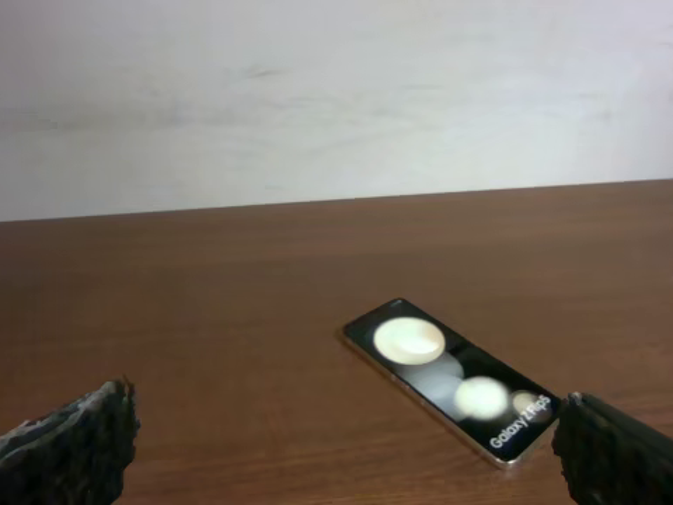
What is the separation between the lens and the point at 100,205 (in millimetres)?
617

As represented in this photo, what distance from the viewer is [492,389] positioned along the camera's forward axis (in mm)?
316

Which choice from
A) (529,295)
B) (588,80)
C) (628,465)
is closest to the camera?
(628,465)

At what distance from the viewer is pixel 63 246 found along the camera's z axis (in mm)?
551

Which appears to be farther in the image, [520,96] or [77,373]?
[520,96]

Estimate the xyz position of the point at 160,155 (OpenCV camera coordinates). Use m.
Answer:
(-0.224, -0.124, 0.589)

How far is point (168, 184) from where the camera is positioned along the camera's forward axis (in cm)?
60.9

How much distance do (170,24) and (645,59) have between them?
1.916 feet

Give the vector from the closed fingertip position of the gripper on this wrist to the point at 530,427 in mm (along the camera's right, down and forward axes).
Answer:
(122, 79, 191)

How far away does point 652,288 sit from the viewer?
1.367 ft

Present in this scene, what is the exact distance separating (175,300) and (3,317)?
0.157m

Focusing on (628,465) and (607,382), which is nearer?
(628,465)

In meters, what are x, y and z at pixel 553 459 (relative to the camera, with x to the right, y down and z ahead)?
(0.133, 0.127, 0.271)

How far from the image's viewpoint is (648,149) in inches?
24.44

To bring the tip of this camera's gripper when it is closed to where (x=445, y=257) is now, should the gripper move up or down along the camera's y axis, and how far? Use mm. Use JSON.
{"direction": "up", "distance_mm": 29}

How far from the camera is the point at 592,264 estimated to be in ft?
1.504

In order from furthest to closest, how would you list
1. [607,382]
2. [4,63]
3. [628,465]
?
1. [4,63]
2. [607,382]
3. [628,465]

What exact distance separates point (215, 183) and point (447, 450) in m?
0.458

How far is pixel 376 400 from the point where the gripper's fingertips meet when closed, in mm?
238

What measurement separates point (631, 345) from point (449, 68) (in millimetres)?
378

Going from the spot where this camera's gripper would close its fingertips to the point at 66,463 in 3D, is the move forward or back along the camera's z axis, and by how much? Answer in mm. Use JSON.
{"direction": "back", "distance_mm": 19}

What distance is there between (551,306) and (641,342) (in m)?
0.074

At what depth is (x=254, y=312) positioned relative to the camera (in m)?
0.420

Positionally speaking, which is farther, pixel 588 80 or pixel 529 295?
pixel 588 80

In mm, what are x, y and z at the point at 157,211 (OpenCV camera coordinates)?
(-242, -56, 626)

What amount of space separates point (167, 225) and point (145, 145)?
104 millimetres

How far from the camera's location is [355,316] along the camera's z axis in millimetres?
405
